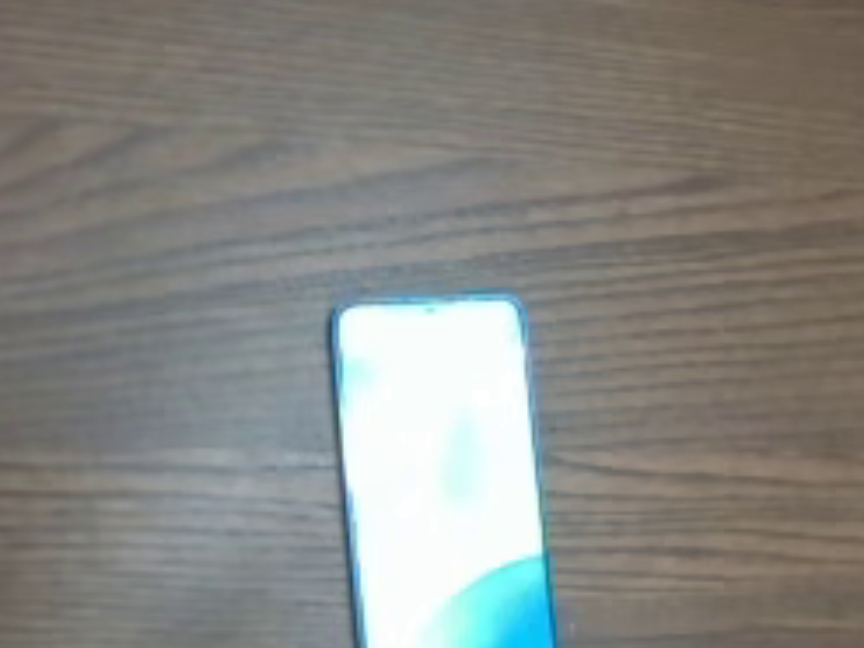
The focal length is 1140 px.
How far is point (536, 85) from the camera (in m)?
0.473
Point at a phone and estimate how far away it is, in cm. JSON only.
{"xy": [435, 352], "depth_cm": 43.4}
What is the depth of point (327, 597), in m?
0.418
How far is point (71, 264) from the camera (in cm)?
40.6
